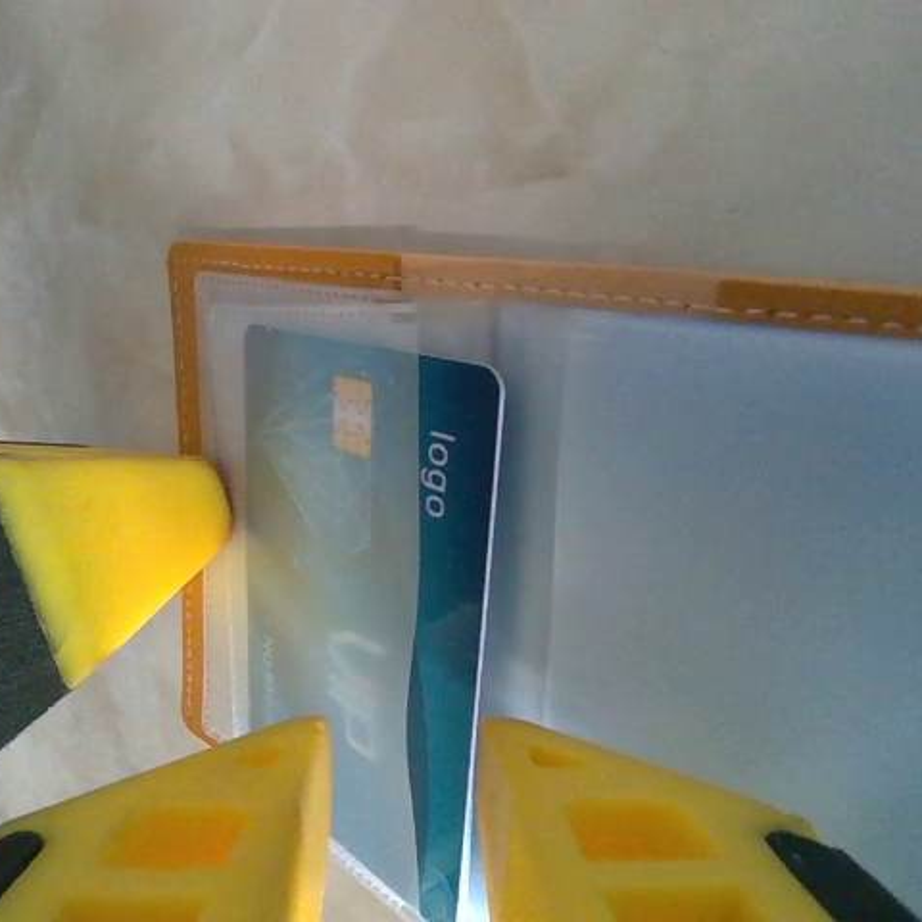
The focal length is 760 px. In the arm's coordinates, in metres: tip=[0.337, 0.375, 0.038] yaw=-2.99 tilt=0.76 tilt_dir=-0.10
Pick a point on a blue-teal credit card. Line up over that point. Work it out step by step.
Blue-teal credit card: at (363, 577)
Spot straight below the gripper: (481, 702)
Gap right in the image: about -0.024 m
Gap up in the image: about 0.012 m
Image right, in the arm's axes = (cos(yaw), sin(yaw)) = (cos(-2.99), sin(-2.99)) = (-0.989, -0.151)
Image up, in the arm's axes = (-sin(yaw), cos(yaw)) = (0.151, -0.989)
Move = gap right * image right + gap up * image up = -0.024 * (-0.989, -0.151) + 0.012 * (0.151, -0.989) = (0.026, -0.008) m
New position = tip + move = (0.337, 0.375) + (0.026, -0.008) = (0.363, 0.367) m
Distance to move = sqrt(0.026^2 + (-0.008)^2) = 0.027 m
Lined up before the move (within 0.02 m)? 0.027 >= 0.02, so no
